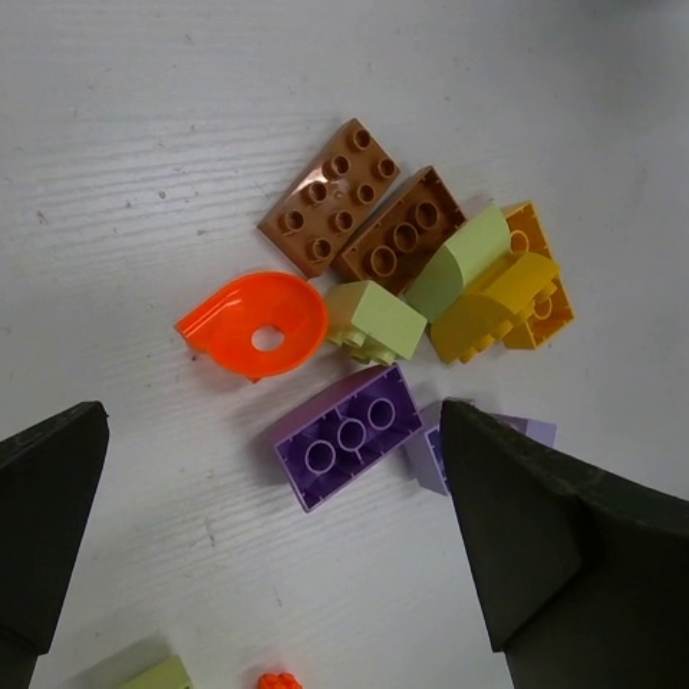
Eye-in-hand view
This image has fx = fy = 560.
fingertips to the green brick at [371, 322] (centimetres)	8.0
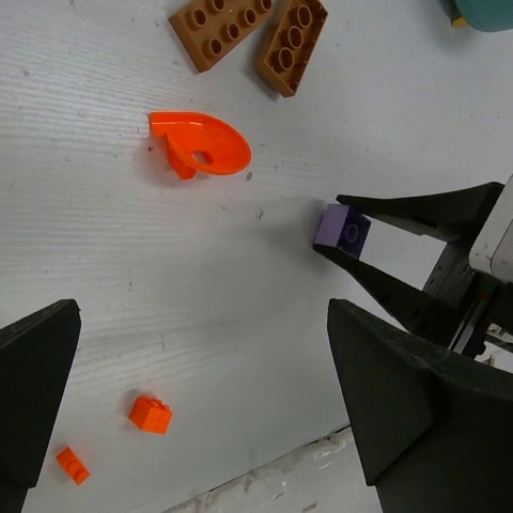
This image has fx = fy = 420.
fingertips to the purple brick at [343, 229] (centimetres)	17.1
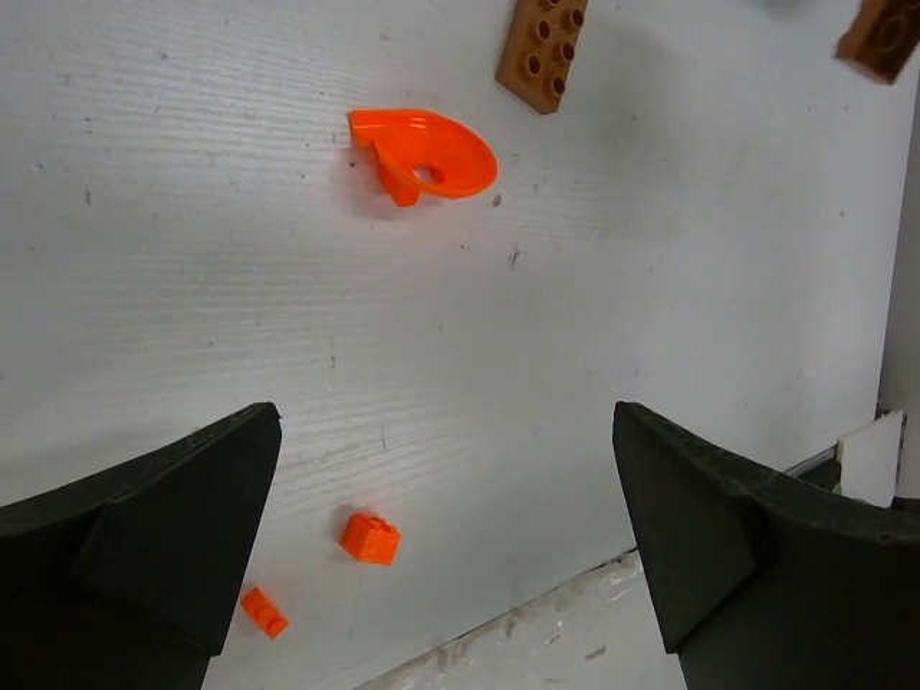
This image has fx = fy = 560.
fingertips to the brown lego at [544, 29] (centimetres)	18.3
